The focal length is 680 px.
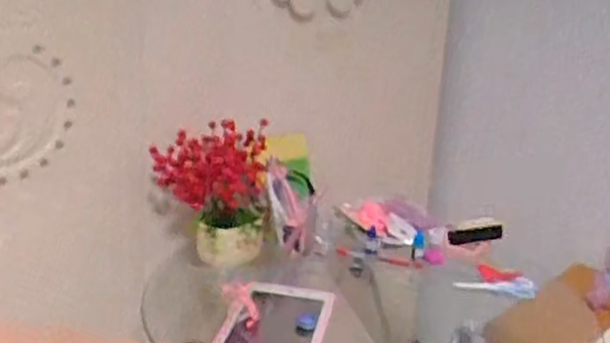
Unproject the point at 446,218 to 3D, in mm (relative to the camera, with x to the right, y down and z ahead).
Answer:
(260, 87, 1241)

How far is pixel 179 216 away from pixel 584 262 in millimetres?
780

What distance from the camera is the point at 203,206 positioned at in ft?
3.842

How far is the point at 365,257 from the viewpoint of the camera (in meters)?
1.179

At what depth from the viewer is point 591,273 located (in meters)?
1.318

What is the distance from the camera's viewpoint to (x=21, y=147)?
42.25 inches

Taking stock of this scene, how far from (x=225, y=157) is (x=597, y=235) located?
0.718 m

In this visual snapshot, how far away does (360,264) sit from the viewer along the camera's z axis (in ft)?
3.843

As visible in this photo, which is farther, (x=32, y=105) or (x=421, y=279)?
(x=421, y=279)

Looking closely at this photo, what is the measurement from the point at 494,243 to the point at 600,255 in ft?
0.949

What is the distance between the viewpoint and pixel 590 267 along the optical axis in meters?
1.326

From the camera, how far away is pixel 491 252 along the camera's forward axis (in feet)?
3.845

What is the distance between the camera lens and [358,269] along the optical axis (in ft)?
3.831

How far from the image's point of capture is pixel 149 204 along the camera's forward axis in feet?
3.842

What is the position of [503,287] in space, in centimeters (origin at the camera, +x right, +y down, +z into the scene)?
(31.6, 18.5, 108.3)

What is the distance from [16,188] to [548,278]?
3.191ft

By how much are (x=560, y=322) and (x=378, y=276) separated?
1.109ft

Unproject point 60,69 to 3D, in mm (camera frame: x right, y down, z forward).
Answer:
(-363, -151, 998)

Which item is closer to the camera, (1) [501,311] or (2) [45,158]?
(2) [45,158]

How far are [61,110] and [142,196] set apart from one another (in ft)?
0.716
